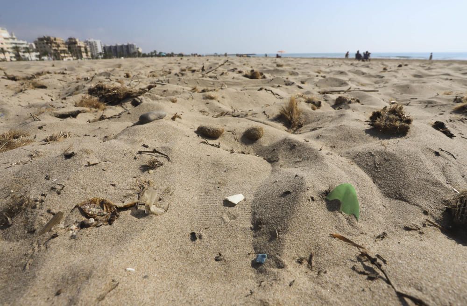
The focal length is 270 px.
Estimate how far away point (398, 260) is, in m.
0.64
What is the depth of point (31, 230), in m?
0.70
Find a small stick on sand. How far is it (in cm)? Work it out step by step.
Position in the image: (348, 91)
Edges: (318, 92), (378, 90)
Size in pixels = √((378 − 318)² + (92 − 90)²) = 60 px
True size ≈ 39.5 cm
Distance = focal length × true size ÷ size in pixels = 270 × 39.5 ÷ 60 = 177.8 cm
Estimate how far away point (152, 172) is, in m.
0.87
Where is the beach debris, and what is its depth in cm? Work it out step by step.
Position in the image: (116, 93)
Edges: (88, 93), (155, 86)
Size in pixels = √((155 − 88)² + (93 − 86)²) = 67 px
True size ≈ 36.5 cm
Distance = focal length × true size ÷ size in pixels = 270 × 36.5 ÷ 67 = 147.1 cm
